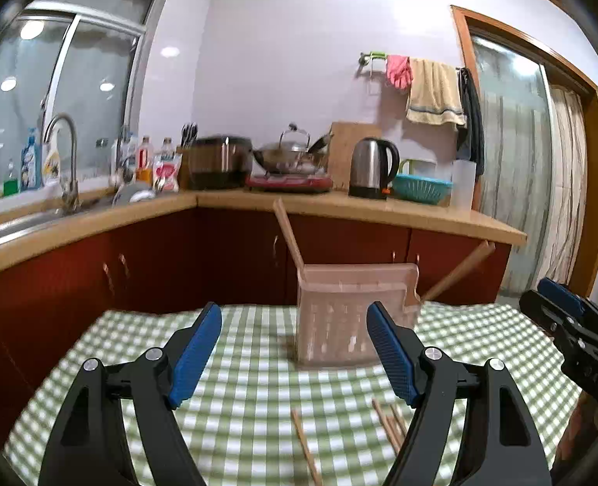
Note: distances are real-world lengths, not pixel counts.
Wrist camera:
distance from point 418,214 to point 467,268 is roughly 37.9 centimeters
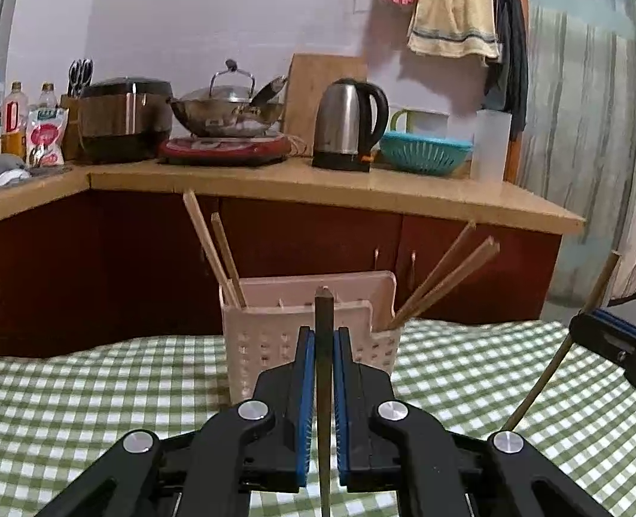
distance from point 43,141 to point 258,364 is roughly 100.0 centimeters
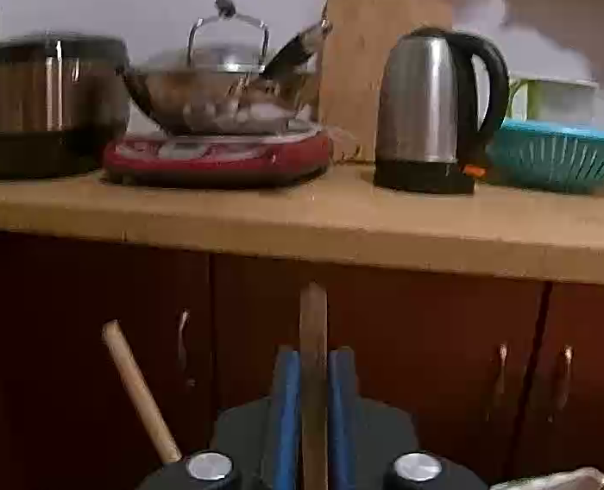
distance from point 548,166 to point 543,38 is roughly 35.5 centimeters
